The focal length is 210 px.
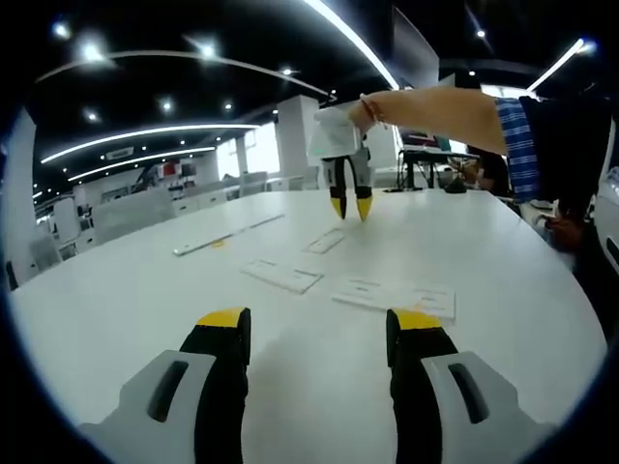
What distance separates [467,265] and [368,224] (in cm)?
24.2

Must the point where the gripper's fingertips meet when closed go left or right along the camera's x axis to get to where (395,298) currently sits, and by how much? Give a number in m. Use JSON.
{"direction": "right", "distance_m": 0.081}

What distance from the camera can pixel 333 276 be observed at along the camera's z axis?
0.244m

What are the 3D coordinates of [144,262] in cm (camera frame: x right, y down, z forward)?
(-41.0, 8.3, 35.9)

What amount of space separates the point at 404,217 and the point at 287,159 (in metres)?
4.198

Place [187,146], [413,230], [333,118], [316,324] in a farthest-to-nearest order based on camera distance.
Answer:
[187,146] > [413,230] > [333,118] > [316,324]

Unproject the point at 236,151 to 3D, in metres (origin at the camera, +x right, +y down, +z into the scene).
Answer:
(-2.359, -2.275, 5.489)

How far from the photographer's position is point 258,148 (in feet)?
17.775

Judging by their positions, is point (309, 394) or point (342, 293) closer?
point (309, 394)

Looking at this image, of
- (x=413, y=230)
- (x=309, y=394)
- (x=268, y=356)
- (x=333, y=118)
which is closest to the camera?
(x=309, y=394)

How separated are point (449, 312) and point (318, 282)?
0.487 ft

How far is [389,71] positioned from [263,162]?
4.070 meters

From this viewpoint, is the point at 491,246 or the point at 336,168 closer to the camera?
the point at 491,246

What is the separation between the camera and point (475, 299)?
145mm

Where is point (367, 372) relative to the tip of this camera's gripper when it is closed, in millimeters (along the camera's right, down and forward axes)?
(37, 46, -15)

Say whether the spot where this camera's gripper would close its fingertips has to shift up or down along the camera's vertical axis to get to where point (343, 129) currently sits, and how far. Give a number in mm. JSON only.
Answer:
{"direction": "up", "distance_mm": 194}

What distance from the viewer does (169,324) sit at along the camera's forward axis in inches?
6.57

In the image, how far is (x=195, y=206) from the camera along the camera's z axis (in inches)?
87.22

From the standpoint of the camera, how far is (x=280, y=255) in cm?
32.6

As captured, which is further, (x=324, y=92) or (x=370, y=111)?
(x=324, y=92)

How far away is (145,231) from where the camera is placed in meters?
0.706

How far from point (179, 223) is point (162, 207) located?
0.301 meters

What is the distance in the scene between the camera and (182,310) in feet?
0.633

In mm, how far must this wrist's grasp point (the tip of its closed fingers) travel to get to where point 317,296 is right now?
88

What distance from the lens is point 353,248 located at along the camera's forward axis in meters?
0.317

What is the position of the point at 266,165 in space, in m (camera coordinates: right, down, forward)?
(-1.394, -1.752, 5.507)

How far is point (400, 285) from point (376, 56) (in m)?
3.646
